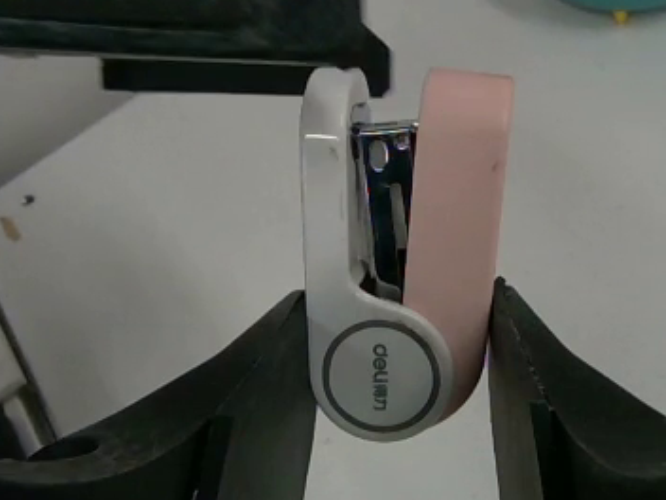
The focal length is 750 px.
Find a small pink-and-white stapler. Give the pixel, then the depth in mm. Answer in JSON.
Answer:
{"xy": [411, 245], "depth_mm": 127}

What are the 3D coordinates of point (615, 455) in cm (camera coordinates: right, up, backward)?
(2.6, -1.9, -6.7)

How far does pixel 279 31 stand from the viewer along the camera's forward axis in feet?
0.329

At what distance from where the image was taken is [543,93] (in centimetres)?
47.0

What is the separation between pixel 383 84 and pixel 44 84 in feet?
1.520

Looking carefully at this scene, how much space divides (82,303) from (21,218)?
0.102m

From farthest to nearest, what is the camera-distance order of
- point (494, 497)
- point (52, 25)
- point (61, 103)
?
point (61, 103) > point (494, 497) > point (52, 25)

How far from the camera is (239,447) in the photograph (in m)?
0.086

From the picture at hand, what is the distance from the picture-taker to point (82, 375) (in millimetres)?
467

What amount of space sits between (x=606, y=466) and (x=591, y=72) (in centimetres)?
45.4

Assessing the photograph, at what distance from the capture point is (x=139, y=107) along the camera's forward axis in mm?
585

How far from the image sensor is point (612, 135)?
1.431 ft

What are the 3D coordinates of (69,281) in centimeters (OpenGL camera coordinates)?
(-16.9, -1.9, -51.1)

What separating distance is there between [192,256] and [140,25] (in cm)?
39.5

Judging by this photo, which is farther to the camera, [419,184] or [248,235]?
[248,235]

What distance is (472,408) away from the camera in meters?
0.379

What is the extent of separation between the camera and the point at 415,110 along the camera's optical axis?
0.496 metres

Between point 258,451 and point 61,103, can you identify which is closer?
point 258,451
